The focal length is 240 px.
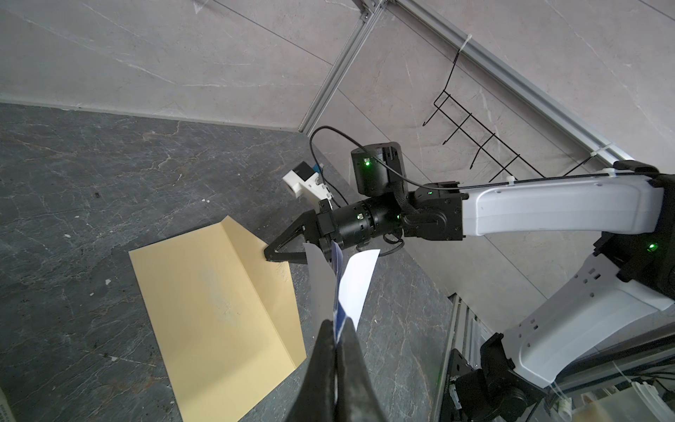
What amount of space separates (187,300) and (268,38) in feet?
1.77

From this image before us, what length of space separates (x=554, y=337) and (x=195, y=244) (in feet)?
1.71

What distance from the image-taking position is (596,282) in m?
0.30

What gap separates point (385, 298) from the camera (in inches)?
20.38

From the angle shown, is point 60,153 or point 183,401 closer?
point 183,401

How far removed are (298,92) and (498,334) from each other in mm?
751

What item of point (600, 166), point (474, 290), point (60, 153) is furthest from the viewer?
point (474, 290)

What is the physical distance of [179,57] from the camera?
17.90 inches

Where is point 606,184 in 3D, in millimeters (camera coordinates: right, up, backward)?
(290, 15, -253)

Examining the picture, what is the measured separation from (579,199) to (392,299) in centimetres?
36.7

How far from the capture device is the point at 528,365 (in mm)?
345

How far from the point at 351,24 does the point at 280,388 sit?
0.83 meters

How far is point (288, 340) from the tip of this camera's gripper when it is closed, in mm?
282

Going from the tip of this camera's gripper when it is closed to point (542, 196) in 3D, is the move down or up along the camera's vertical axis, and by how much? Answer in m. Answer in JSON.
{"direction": "up", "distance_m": 0.054}

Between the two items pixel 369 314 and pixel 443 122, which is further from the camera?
pixel 443 122

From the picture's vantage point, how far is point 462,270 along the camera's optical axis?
702 mm

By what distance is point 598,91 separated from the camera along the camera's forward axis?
0.50m

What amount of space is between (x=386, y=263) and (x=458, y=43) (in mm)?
553

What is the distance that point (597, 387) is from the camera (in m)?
0.55

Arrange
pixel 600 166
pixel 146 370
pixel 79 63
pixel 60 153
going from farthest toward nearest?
pixel 600 166
pixel 79 63
pixel 60 153
pixel 146 370

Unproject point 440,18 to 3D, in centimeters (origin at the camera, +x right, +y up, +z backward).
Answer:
(26.8, 43.9, -61.0)

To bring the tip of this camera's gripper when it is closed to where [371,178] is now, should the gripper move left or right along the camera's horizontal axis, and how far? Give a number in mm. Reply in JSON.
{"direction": "right", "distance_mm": 47}

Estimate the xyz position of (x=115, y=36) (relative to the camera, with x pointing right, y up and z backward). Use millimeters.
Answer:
(-353, 242, -374)

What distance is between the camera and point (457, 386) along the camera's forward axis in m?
0.43

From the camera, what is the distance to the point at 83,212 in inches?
11.43

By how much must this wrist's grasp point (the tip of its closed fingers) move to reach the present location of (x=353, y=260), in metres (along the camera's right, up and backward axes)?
(0.009, 0.023, -0.021)

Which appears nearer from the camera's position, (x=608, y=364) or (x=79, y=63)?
(x=79, y=63)
